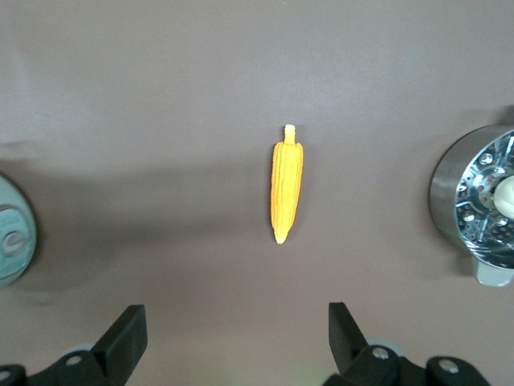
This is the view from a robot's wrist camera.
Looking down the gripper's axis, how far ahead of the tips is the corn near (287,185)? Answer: 0.371 m.
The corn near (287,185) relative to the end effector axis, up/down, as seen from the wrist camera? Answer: 0.032 m up.
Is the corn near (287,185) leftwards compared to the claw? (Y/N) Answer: N.
